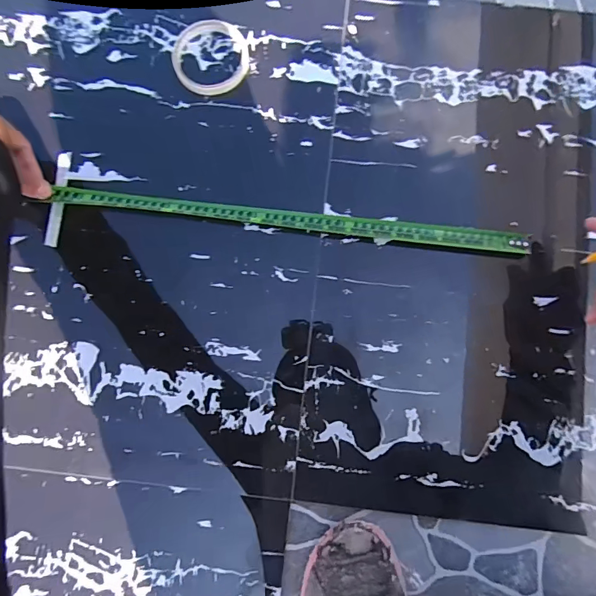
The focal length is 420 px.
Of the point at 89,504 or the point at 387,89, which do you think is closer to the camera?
the point at 89,504

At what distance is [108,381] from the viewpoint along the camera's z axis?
45.6 centimetres

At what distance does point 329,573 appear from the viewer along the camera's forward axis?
1.348 ft

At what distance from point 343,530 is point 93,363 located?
319 millimetres

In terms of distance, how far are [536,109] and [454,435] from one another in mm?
388

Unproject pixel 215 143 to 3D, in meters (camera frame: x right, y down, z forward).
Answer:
(-0.095, -0.179, 0.484)

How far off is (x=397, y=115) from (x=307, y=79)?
0.115 m

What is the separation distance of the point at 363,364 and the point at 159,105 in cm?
37.9

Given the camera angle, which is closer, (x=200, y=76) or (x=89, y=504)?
(x=89, y=504)

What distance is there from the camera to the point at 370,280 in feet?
1.535

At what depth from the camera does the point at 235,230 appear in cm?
47.2

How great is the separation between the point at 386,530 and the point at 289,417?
0.523ft

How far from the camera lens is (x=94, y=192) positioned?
47.5cm

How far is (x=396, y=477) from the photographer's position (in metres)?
0.448

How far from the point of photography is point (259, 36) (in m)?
0.497

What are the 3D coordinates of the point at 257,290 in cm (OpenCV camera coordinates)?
(-4.6, -0.8, 47.1)

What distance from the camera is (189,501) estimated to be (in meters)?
0.447

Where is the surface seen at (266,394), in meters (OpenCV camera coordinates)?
(-0.034, 0.105, 0.457)

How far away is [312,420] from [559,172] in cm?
40.1

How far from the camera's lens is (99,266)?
18.43 inches
